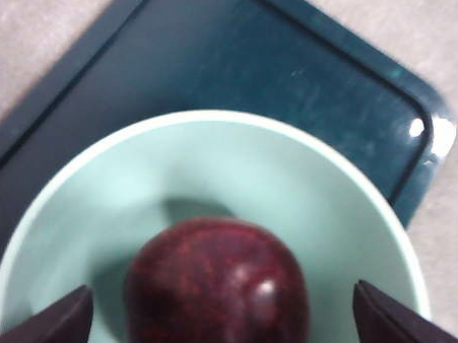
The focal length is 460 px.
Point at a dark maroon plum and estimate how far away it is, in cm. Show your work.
Location: (215, 296)
Endpoints: (127, 318), (308, 318)
Span in the image = 308 - 127 = 181 px
True span ≈ 5.2 cm
Distance from the camera = focal length × true span / span in the image = 460 × 5.2 / 181 = 13.2 cm
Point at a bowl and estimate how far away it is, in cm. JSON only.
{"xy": [171, 168], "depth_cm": 16.1}
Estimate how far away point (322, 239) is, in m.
0.161
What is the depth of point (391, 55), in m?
0.230
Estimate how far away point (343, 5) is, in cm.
23.4
